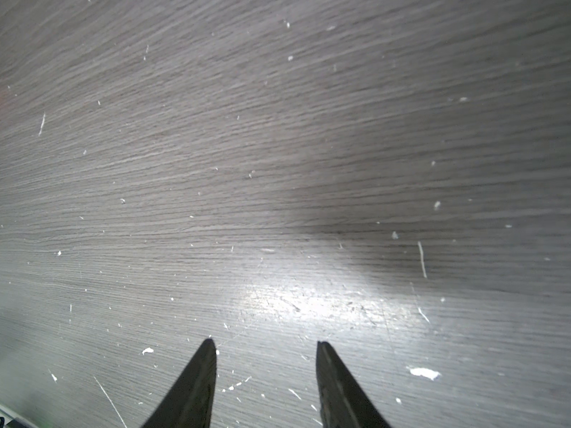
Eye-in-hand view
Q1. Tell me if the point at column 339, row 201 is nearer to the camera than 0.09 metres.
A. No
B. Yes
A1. A. No

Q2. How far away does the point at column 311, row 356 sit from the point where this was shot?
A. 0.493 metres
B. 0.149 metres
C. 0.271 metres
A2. B. 0.149 metres

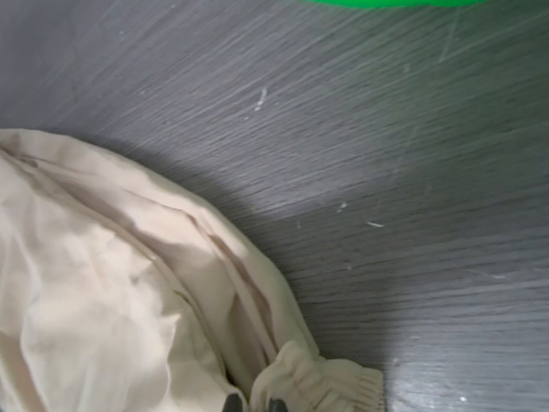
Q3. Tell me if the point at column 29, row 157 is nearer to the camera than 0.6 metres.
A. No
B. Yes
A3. B. Yes

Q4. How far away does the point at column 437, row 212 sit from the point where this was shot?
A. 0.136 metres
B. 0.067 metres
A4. A. 0.136 metres

